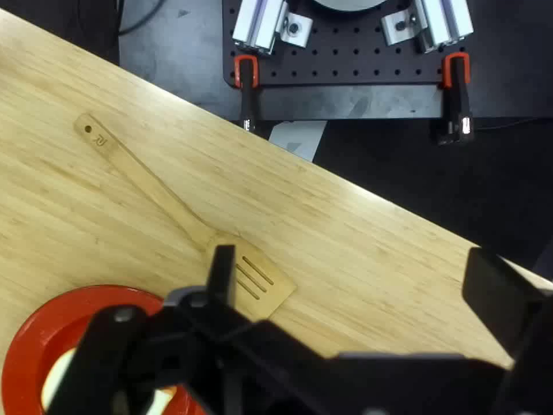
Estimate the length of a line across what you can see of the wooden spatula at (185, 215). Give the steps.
Real size ≈ 30.1 cm
Endpoints: (84, 114), (276, 306)
Size in pixels = √((276 - 84)² + (306 - 114)²) = 272 px
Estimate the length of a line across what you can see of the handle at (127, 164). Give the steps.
Real size ≈ 19.8 cm
Endpoints: (77, 118), (209, 240)
Size in pixels = √((209 - 77)² + (240 - 118)²) = 180 px
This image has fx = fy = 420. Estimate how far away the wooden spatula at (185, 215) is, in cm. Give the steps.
Depth = focal length · real size / size in pixels = 420 · 30.1 / 272 = 46.5 cm
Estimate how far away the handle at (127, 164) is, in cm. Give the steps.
Depth = focal length · real size / size in pixels = 420 · 19.8 / 180 = 46.2 cm
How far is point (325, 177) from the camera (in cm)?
45.8
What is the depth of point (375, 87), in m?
0.538
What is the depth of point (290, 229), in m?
0.467
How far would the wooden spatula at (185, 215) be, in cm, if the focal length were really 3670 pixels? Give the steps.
Depth = focal length · real size / size in pixels = 3670 · 30.1 / 272 = 406.1 cm
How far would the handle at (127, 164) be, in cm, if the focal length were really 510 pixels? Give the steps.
Depth = focal length · real size / size in pixels = 510 · 19.8 / 180 = 56.1 cm
